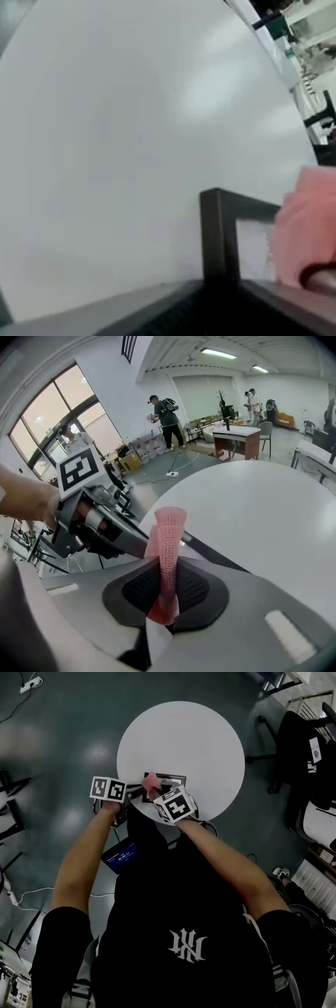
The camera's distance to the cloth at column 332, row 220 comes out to 9.0 cm.
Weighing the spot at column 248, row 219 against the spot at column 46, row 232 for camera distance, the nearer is the spot at column 46, row 232.
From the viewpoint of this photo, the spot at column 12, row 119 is 8.0 cm away.
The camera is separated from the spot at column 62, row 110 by 9.5 cm.
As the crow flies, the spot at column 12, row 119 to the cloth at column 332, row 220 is 14.5 cm.
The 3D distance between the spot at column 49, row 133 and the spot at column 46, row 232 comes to 3.8 cm.
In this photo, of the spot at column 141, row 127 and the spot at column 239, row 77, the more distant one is the spot at column 239, row 77.
